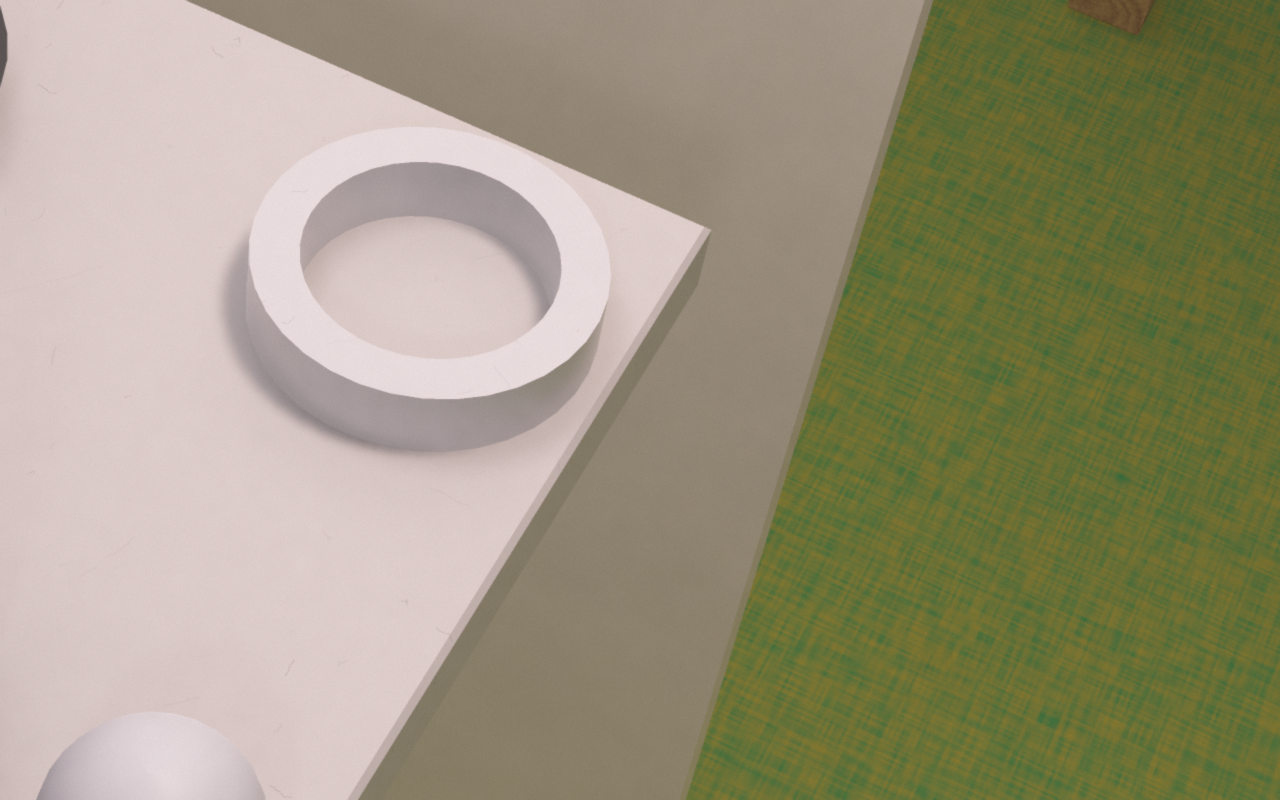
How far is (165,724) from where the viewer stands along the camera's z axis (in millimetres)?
667

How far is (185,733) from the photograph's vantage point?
0.67 metres

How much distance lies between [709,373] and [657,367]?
0.03 metres

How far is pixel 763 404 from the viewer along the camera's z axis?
1235 millimetres

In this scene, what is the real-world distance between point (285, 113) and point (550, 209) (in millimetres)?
99

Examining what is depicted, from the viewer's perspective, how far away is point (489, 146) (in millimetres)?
842

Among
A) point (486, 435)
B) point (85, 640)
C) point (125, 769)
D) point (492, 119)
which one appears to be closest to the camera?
point (125, 769)

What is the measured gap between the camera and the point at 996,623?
1.83m

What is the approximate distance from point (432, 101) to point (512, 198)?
36.4 cm

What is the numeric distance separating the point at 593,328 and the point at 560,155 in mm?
386

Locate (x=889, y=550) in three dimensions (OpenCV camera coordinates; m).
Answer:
(0.166, 0.100, 1.858)

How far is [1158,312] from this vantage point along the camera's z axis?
203.1 centimetres

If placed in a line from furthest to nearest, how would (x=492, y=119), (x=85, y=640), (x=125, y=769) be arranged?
(x=492, y=119) → (x=85, y=640) → (x=125, y=769)

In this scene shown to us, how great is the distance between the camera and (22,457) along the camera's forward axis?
77.4 centimetres

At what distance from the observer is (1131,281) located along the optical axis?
204.6 cm

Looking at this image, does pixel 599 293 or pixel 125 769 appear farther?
pixel 599 293

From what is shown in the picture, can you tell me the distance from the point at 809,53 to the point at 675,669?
0.42m

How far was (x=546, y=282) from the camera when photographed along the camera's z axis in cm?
83.8

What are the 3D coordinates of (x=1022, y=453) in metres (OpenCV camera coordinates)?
(0.263, 0.037, 1.928)

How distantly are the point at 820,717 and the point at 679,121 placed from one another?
2.335ft

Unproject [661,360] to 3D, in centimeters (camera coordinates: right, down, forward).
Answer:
(1.0, -1.8, 124.3)

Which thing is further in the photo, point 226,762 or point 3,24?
point 3,24
